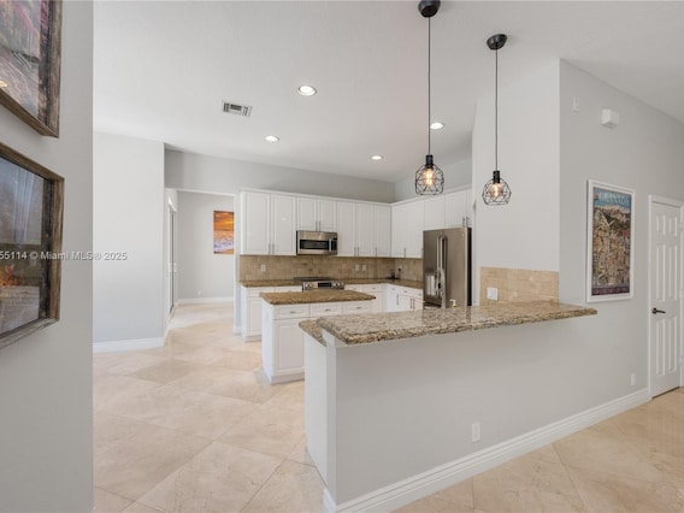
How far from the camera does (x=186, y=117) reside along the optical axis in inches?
149

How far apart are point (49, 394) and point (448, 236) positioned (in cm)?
383

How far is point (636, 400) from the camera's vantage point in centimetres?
285

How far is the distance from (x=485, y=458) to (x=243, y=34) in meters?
3.34

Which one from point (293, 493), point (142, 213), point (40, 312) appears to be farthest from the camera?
point (142, 213)

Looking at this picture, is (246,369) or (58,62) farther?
(246,369)

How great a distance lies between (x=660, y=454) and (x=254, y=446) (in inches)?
116

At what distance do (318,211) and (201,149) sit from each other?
2053 mm

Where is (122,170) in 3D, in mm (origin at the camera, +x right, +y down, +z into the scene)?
(-2998, -1182, 4564)

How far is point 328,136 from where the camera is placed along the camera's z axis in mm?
4276

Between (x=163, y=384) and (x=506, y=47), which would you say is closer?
(x=506, y=47)

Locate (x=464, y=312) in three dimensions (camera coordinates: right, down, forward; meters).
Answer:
(0.78, 0.36, 2.00)

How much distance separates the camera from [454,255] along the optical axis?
393 centimetres

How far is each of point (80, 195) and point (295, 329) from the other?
2492 millimetres

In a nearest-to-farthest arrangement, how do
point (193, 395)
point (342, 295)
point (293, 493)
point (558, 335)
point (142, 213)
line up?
point (293, 493) < point (558, 335) < point (193, 395) < point (342, 295) < point (142, 213)

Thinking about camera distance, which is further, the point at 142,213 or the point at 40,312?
the point at 142,213

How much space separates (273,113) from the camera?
142 inches

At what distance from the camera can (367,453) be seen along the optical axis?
5.75 ft

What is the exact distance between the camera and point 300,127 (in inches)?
156

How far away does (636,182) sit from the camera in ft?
9.38

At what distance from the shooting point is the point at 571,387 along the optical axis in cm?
246

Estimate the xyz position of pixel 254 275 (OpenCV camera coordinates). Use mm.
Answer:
(-1517, 328, 5735)

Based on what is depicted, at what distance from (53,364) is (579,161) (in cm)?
338
